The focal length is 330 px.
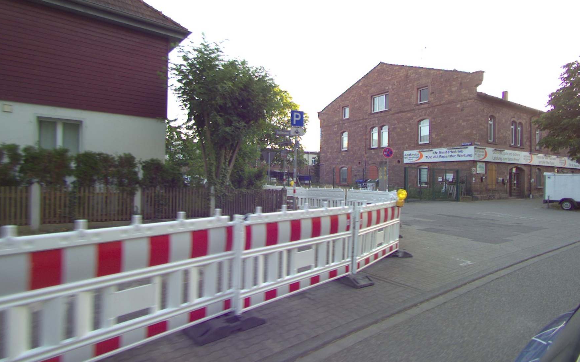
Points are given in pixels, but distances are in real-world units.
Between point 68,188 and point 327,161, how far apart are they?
102 ft

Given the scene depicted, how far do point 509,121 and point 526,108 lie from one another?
359cm

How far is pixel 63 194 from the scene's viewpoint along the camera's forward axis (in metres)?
7.77

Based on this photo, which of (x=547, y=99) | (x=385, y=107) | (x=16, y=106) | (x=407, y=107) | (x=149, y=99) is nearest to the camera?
(x=16, y=106)

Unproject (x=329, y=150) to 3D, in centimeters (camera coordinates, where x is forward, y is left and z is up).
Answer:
(3801, -446, 337)

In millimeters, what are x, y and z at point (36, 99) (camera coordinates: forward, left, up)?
(8592, 6837, 2116)

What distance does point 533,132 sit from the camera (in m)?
30.0

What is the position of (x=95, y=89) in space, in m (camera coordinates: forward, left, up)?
(9.48, 5.74, 2.62)

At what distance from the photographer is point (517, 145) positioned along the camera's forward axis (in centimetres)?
2819

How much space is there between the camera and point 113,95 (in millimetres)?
9770

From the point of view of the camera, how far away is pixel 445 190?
2456 cm

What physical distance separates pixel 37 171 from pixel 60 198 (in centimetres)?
78

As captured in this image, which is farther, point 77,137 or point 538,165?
point 538,165

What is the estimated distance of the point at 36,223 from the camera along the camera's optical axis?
743 centimetres

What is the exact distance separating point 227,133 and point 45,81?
16.6ft

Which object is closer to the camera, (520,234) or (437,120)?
(520,234)

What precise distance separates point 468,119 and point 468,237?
1894cm

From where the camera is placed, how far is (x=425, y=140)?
2805 centimetres

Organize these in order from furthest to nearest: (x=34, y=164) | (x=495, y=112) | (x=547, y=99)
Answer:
(x=495, y=112)
(x=547, y=99)
(x=34, y=164)

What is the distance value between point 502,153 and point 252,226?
24536 mm

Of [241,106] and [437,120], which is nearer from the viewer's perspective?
[241,106]

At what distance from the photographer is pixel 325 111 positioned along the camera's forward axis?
38.5 meters

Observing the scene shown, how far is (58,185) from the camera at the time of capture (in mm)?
7680
